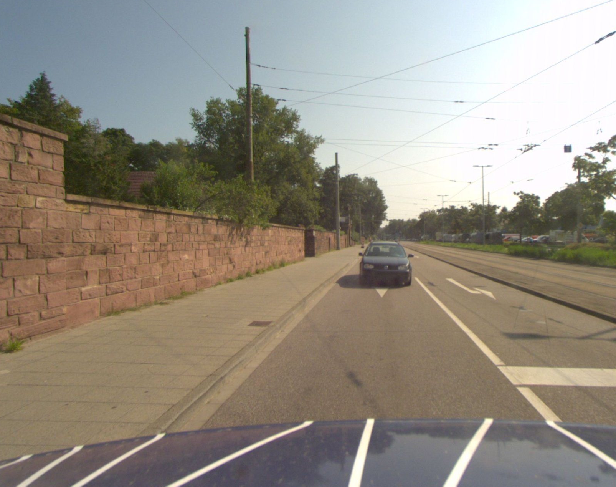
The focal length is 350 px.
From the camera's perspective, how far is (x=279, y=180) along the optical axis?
5063 cm

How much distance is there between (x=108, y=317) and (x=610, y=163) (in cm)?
3675

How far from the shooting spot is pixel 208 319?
682 cm

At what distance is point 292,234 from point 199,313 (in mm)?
11539

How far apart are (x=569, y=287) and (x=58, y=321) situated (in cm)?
1301

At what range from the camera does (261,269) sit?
1389cm

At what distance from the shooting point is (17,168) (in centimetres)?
521

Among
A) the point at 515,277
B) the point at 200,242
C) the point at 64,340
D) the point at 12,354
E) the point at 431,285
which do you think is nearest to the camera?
the point at 12,354

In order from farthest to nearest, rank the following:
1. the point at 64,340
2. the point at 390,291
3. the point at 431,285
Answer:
1. the point at 431,285
2. the point at 390,291
3. the point at 64,340

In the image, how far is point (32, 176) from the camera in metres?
5.35

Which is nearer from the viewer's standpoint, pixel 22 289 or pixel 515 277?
pixel 22 289

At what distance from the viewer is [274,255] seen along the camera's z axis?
15.7 meters

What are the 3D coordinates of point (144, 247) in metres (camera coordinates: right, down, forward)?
(-3.09, 0.09, 7.61)

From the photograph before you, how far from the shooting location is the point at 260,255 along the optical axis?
1397 centimetres

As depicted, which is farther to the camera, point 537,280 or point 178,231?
point 537,280

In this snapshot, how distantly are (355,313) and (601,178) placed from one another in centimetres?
2956

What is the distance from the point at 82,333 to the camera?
6.19 metres

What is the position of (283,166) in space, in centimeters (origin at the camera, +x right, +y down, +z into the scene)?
(-256, -961, 4503)

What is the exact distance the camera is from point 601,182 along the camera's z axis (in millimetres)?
25618

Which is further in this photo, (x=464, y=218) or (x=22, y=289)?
(x=464, y=218)

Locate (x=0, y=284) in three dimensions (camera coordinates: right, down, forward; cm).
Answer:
(-362, 50, 501)

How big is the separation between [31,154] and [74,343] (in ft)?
8.69

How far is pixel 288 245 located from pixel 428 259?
14.3 meters
